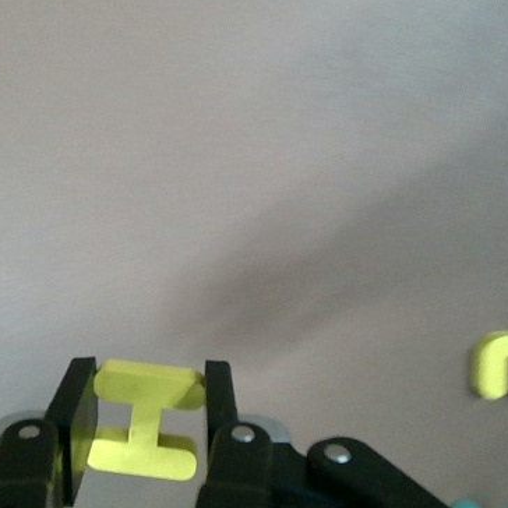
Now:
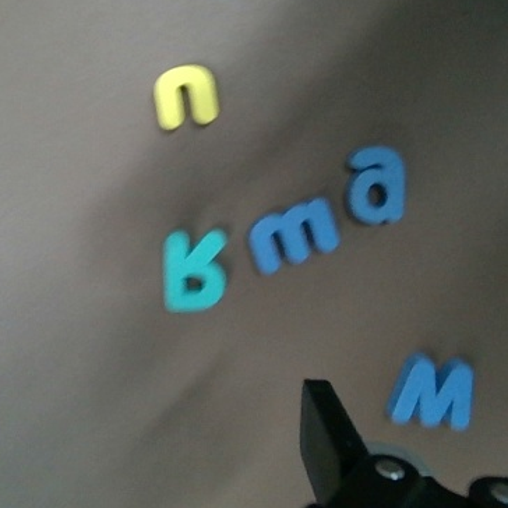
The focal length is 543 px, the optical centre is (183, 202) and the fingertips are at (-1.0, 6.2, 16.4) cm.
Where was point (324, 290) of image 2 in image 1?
out of view
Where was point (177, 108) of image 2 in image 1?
[503, 378]
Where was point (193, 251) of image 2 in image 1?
out of view
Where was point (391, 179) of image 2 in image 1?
out of view
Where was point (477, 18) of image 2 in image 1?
out of view
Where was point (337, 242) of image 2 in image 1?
out of view
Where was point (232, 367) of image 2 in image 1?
out of view
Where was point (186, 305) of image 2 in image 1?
out of view
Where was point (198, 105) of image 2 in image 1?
out of view
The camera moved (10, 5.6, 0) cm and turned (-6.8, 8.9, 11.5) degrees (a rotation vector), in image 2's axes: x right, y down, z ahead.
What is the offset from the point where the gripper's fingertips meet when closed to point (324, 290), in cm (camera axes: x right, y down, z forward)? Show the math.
In image 1: out of view, so can't triangulate
Depth ~ 24.7 cm
Right of the camera = (x - centre x) * depth / focal length = (324 - 183) * 24.7 / 543 = 6.4 cm
Down from the camera = (y - centre y) * depth / focal length = (290 - 202) * 24.7 / 543 = 4.0 cm
From the fingertips = (right, down, depth) - fingertips = (6.4, 4.0, 24.7) - (-1.0, 6.2, 16.4) = (7.4, -2.2, 8.3) cm
Between the fingers? no
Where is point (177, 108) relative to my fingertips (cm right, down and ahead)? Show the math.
In image 1: (503, 378)
Lens distortion: small
Corrected for the turn = (503, 378) rotated by (6.8, -8.9, -11.5) degrees = (412, 247)
Parallax in x = 412 - 177 = 235 px
Pixels from centre = 412 - 183 = 229 px
Depth = (focal length * move right - pixels from centre * move ahead) / parallax = (543 * 10 - 229 * 0) / 235 = (5430 - 0) / 235 = 5430 / 235 = 23.1 cm
Right of the camera = (x - centre x) * depth / focal length = (177 - 183) * 23.1 / 543 = -0.3 cm
Down from the camera = (y - centre y) * depth / focal length = (108 - 202) * 23.1 / 543 = -4.0 cm
From the fingertips = (right, down, depth) - fingertips = (-0.3, -4.0, 23.1) - (-1.0, 6.2, 16.4) = (0.7, -10.2, 6.7) cm
Between the fingers? no
